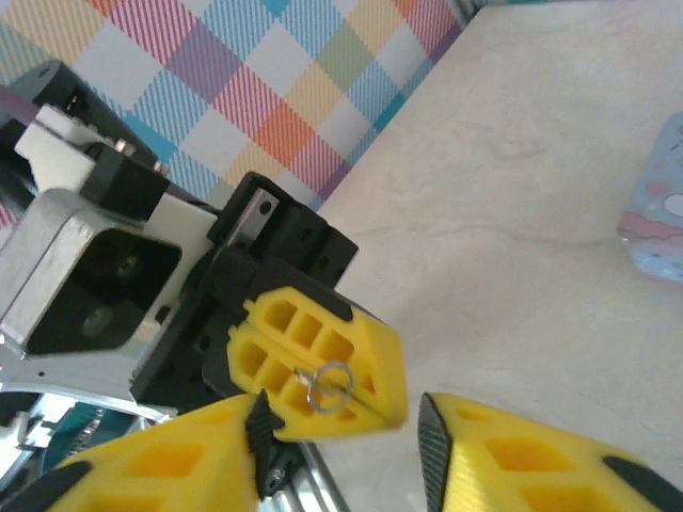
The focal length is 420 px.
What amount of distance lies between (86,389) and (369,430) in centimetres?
41.5

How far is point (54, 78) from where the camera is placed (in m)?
0.170

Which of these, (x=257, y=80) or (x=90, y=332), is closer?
(x=90, y=332)

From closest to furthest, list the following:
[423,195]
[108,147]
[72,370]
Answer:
[108,147] < [72,370] < [423,195]

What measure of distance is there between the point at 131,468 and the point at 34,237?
0.074 m

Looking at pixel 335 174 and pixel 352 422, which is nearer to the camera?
pixel 352 422

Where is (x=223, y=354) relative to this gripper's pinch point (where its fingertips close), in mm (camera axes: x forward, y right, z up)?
(59, -42, 0)

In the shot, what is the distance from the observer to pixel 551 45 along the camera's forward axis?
23.44 inches

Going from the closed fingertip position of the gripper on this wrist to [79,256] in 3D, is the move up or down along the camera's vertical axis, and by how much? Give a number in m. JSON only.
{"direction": "up", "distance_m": 0.035}

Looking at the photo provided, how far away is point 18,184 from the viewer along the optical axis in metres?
0.178

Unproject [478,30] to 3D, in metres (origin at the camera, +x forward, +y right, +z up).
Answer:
(0.730, 0.249, 0.399)

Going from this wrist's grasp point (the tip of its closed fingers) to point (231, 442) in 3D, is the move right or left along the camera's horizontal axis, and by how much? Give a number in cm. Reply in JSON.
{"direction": "left", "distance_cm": 1.9}

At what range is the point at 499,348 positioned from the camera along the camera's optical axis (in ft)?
1.425

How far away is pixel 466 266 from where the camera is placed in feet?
1.676

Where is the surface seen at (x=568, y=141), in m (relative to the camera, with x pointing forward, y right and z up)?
(0.499, 0.278, 0.139)

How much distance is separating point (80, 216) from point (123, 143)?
9.1 cm

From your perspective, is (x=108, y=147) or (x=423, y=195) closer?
(x=108, y=147)

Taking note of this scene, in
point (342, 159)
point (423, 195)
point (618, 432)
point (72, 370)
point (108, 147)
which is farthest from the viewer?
point (342, 159)

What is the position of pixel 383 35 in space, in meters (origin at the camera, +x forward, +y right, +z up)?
(0.765, 0.086, 0.407)

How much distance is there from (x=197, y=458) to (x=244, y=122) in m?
0.712

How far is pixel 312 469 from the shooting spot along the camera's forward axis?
511mm

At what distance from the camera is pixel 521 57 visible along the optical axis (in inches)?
24.60

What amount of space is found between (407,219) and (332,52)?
34.4cm

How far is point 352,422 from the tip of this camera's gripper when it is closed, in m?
0.046

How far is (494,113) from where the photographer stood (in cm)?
60.4

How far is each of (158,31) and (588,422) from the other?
71.5 centimetres

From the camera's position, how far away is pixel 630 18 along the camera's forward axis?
0.526m
